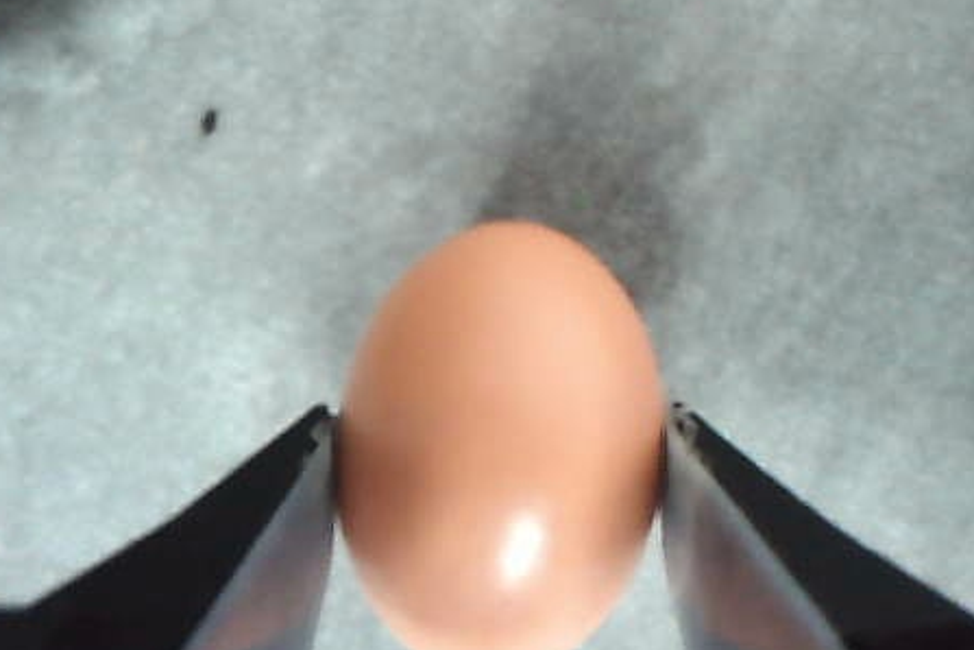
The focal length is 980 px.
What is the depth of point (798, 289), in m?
0.146
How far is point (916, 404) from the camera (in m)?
0.147
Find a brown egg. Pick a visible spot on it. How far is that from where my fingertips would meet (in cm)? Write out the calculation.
Where the fingertips would meet: at (511, 431), depth ≈ 13.4 cm
Brown egg: at (502, 419), depth ≈ 11.0 cm
Ahead = object depth - fingertip depth = 11.0 - 13.4 = -2.4 cm
Right of the fingertips ≈ -0.1 cm
Down from the fingertips ≈ -0.6 cm
Distance = √(ahead² + right² + down²) = √((-2.4)² + (-0.1)² + (-0.6)²) = 2.5 cm
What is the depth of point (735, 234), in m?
0.145
